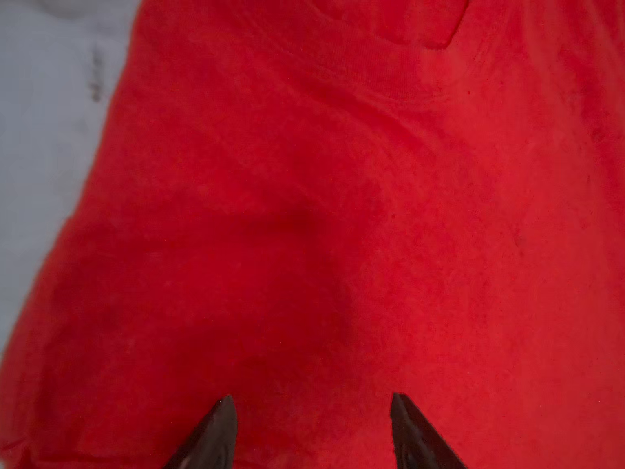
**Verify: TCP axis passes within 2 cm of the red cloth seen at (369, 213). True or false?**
false

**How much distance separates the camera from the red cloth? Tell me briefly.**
The scene depth at the red cloth is 12.4 cm.

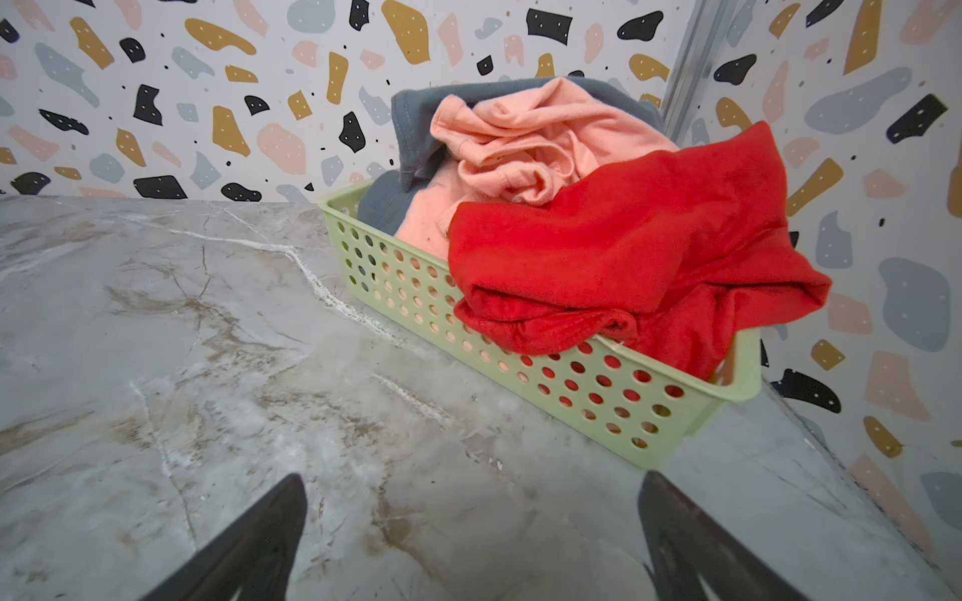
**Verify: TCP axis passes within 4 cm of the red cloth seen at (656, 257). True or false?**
false

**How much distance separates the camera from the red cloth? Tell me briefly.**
The scene depth at the red cloth is 16.7 cm.

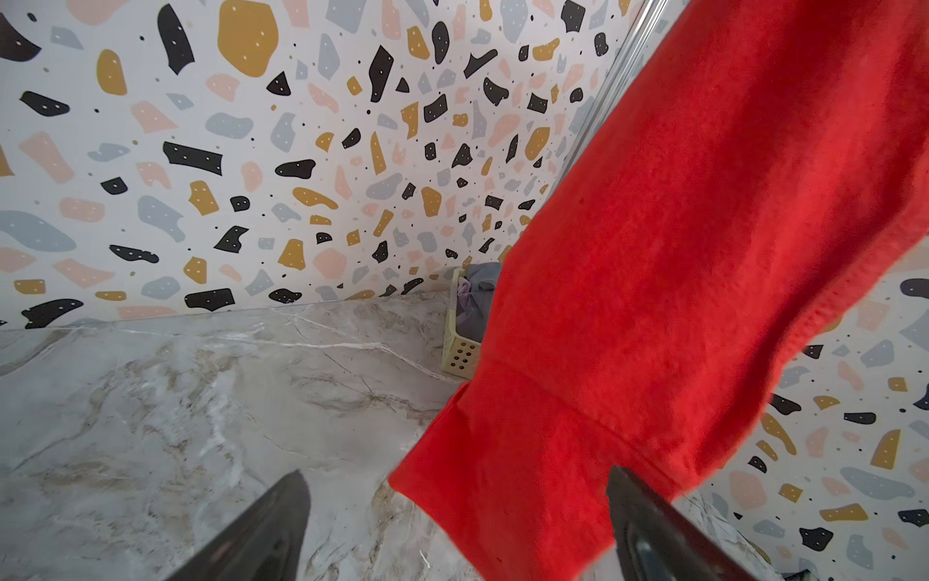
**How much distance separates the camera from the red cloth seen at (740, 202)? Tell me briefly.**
The scene depth at the red cloth is 12.1 cm.

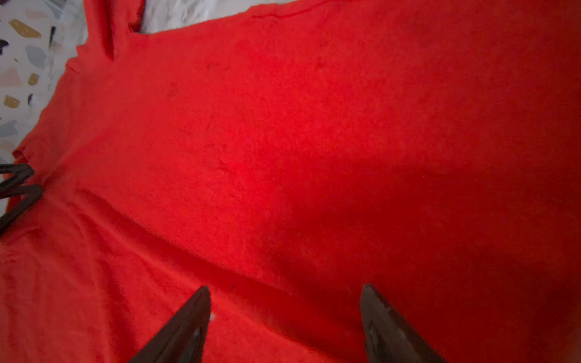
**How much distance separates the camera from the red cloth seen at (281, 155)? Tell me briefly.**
The scene depth at the red cloth is 13.1 cm.

